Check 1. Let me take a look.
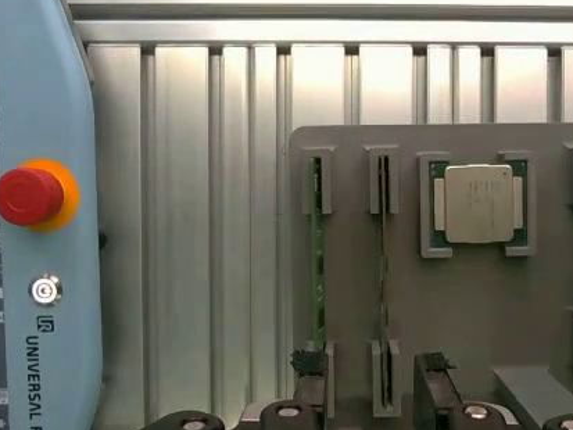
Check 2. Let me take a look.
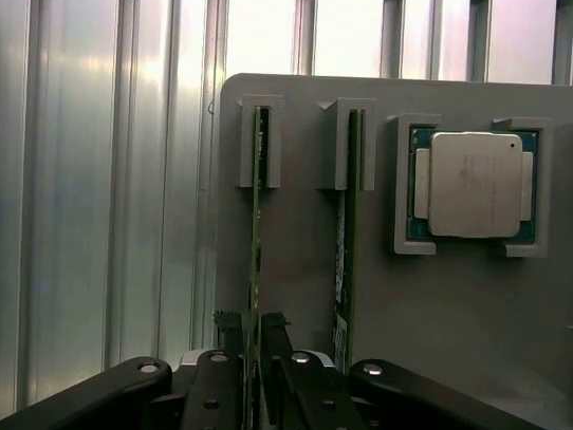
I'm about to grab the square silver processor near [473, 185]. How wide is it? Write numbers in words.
Four centimetres

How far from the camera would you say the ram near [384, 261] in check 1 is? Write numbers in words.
Thirty-one centimetres

